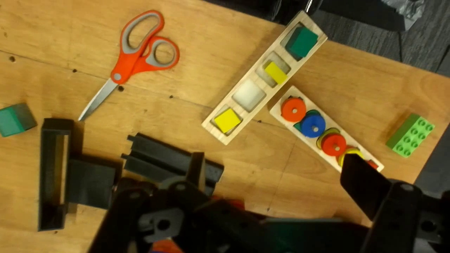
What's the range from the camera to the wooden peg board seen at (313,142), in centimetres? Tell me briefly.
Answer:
The distance from the camera to the wooden peg board seen at (313,142) is 41.1 cm.
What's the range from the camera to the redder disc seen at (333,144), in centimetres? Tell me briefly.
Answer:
The distance from the camera to the redder disc seen at (333,144) is 39.6 cm.
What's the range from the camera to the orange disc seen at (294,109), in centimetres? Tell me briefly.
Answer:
The distance from the camera to the orange disc seen at (294,109) is 38.2 cm.
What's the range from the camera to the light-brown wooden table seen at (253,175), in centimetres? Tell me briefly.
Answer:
The distance from the camera to the light-brown wooden table seen at (253,175) is 44.5 cm.
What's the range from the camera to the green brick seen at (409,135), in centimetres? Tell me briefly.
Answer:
The distance from the camera to the green brick seen at (409,135) is 39.6 cm.
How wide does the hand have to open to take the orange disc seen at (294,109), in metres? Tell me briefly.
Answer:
Measured across, the orange disc seen at (294,109) comes to 0.038 m.
